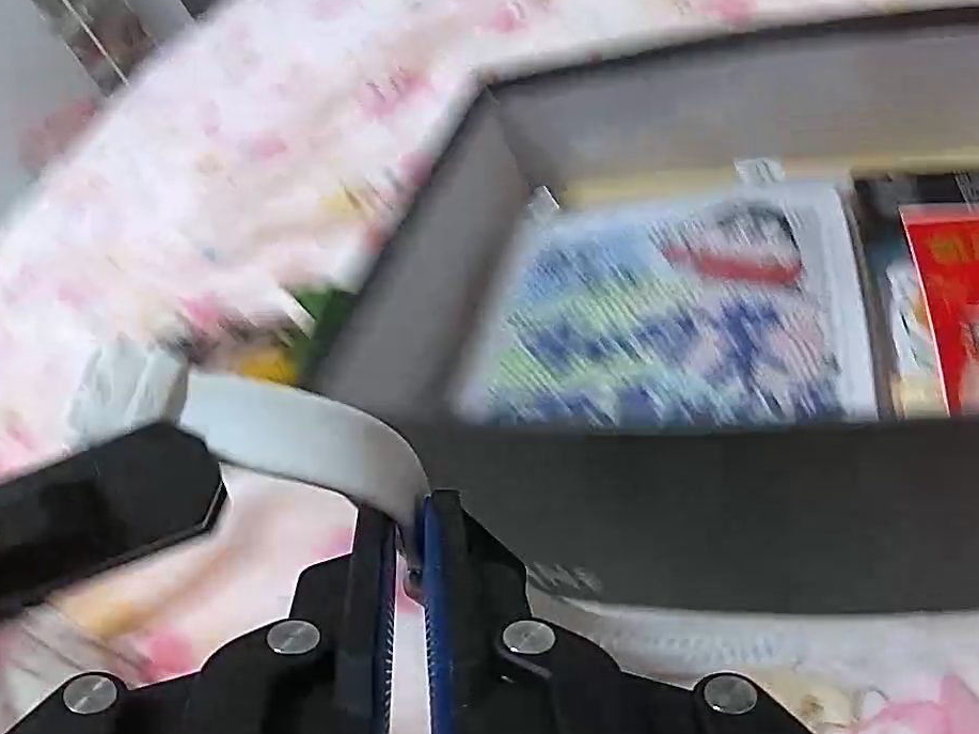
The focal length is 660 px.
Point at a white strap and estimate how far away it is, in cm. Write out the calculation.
Location: (263, 426)
Opposite edges: (245, 467), (268, 382)
Size in pixels = sqrt((268 - 245)^2 + (467 - 382)^2) = 88 px
Physical size: about 1.4 cm
Depth = focal length * physical size / size in pixels = 660 * 1.4 / 88 = 10.5 cm
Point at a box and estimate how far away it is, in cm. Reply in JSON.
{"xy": [885, 513], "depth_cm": 12.4}
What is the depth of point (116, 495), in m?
0.092
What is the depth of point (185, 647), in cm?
27.5
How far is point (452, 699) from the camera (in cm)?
7.0
